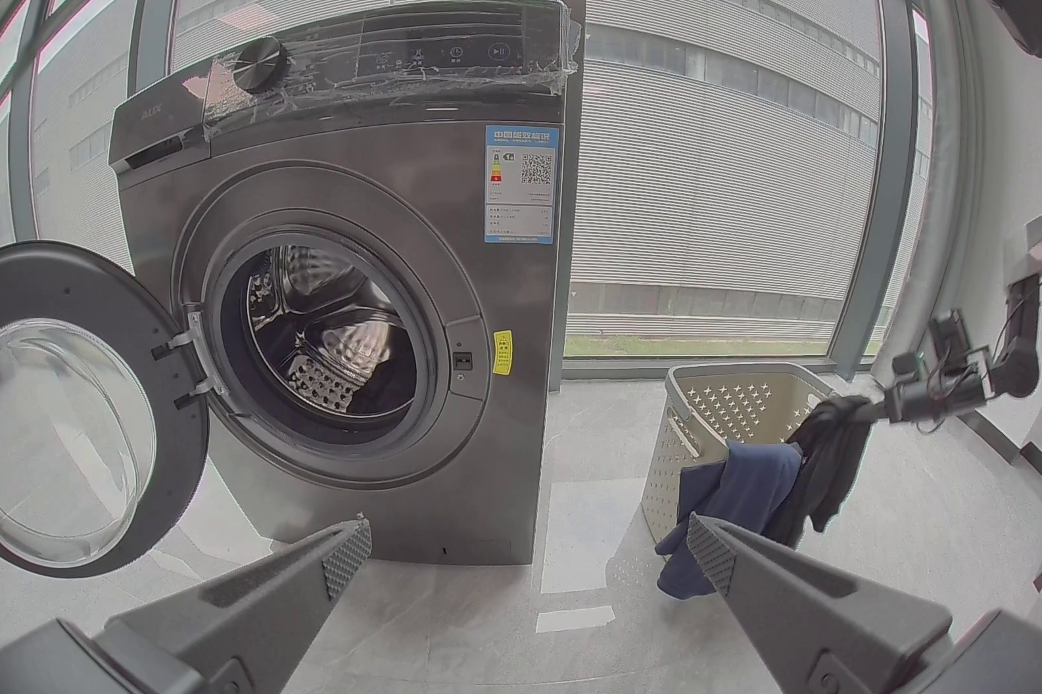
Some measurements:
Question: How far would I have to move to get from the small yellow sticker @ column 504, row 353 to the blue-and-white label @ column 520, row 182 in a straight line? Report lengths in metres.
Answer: 0.180

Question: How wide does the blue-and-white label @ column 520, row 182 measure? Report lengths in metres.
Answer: 0.067

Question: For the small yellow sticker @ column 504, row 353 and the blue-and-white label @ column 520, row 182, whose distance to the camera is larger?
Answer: small yellow sticker

